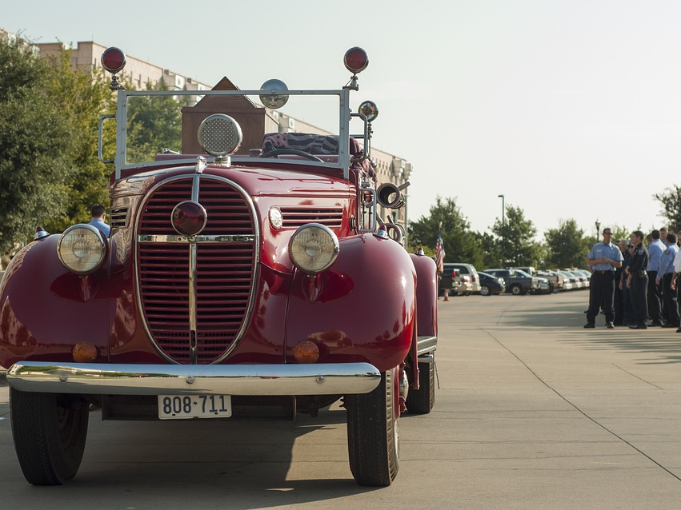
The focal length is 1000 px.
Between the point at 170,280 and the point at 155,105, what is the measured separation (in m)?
2.63

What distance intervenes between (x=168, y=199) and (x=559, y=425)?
3.74 metres

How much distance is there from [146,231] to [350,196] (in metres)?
1.77

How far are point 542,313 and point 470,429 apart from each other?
820 inches

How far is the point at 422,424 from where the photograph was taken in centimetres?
764

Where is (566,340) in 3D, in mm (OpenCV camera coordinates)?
(3813, 1454, 16897)

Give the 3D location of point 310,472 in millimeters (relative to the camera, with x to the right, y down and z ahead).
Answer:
(-177, 1271, 5842)

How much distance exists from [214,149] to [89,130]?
78.6ft

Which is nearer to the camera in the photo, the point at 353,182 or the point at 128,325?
the point at 128,325

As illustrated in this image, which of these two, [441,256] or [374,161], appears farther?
[441,256]

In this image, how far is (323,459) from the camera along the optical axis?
6.25 meters

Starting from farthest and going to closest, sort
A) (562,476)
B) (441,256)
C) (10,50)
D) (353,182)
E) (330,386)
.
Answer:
(441,256)
(10,50)
(353,182)
(562,476)
(330,386)

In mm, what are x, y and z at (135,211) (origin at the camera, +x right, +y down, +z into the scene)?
(-1092, -233, 5356)

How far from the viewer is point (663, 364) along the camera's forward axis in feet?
40.4

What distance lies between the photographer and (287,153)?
22.7 feet

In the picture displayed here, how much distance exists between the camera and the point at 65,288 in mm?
5289

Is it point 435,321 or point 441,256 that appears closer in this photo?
point 435,321

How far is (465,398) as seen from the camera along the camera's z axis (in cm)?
916

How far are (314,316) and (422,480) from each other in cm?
122

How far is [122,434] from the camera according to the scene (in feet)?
24.1

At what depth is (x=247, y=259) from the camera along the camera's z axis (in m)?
5.20

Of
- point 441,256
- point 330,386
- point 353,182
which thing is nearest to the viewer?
point 330,386

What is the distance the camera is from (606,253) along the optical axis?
64.2 ft
